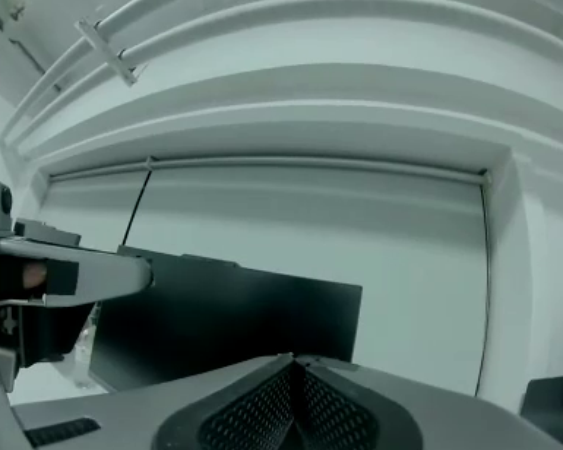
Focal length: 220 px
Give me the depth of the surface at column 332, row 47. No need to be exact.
Approximately 0.81 m
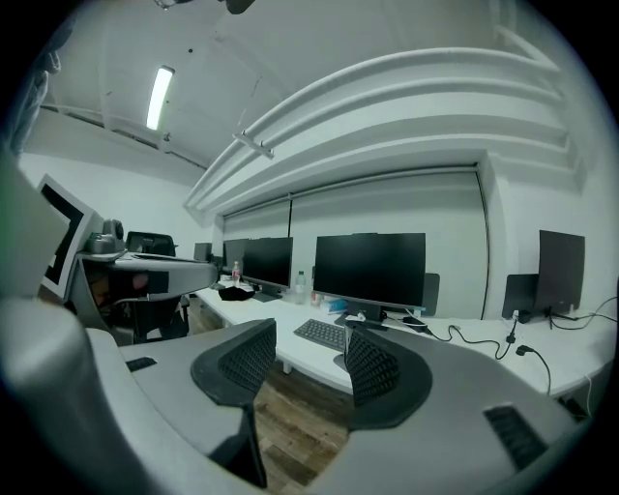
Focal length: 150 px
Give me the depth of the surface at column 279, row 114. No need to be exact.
Approximately 0.76 m
